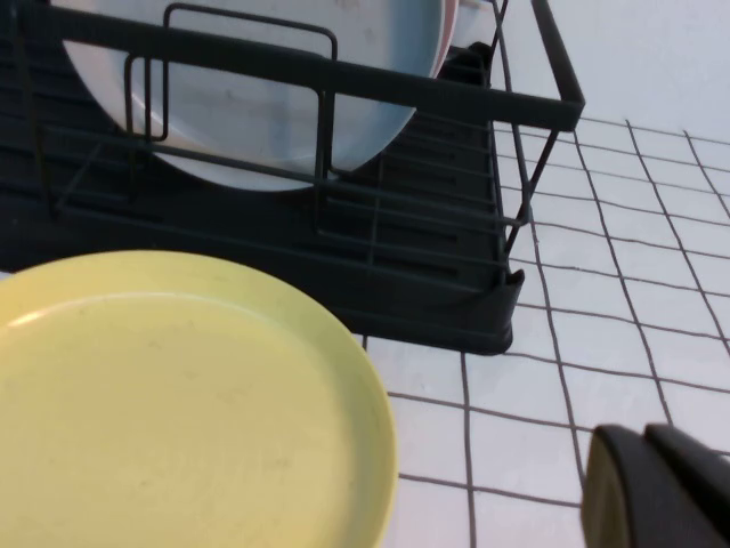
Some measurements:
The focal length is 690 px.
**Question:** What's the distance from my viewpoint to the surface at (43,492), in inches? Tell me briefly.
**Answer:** In camera coordinates, the surface at (43,492) has a depth of 8.9 inches.

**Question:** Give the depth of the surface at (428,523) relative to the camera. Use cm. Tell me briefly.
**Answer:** The range from the camera to the surface at (428,523) is 24.6 centimetres.

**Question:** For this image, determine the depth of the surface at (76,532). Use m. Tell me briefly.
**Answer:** Along the camera's viewing axis, the surface at (76,532) is 0.220 metres out.

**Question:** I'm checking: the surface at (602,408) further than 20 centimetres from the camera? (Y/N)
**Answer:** Y

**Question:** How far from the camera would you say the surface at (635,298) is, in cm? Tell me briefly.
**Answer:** From where the picture was taken, the surface at (635,298) is about 36.1 centimetres away.

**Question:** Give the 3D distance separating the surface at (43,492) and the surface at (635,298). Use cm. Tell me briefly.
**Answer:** The Euclidean distance from the surface at (43,492) to the surface at (635,298) measures 28.8 centimetres.

